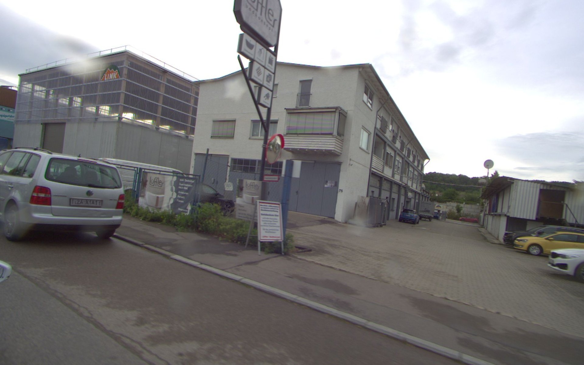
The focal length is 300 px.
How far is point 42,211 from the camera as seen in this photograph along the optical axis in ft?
16.9

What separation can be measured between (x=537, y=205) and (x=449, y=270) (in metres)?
18.0

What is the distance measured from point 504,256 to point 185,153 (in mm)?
33003

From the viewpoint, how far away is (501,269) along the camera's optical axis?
385 inches

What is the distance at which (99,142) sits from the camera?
3104 centimetres

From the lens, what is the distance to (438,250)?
1250 centimetres

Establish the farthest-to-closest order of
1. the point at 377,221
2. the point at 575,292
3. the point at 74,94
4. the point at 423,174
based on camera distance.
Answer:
1. the point at 423,174
2. the point at 74,94
3. the point at 377,221
4. the point at 575,292

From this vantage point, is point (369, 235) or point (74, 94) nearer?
point (369, 235)

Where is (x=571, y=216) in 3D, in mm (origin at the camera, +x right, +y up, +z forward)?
(18532, -1675, 19971)

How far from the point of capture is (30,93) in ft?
133

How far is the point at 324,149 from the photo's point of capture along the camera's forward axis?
1823 centimetres

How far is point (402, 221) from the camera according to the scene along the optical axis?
3331 centimetres

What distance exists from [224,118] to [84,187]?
767 inches

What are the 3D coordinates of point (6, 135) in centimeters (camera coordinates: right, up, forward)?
(-4711, 867, 4926)

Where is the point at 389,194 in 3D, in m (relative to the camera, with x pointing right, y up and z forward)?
(9.77, -0.42, 30.61)

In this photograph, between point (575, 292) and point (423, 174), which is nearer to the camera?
point (575, 292)

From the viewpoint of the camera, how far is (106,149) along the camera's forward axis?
1193 inches

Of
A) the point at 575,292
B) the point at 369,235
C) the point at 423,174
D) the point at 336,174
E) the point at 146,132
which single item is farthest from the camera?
the point at 423,174

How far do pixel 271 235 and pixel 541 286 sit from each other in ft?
23.7

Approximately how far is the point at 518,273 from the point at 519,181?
50.2ft

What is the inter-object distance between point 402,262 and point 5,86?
227 ft

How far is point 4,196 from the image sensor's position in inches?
219

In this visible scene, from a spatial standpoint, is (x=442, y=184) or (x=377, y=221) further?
(x=442, y=184)
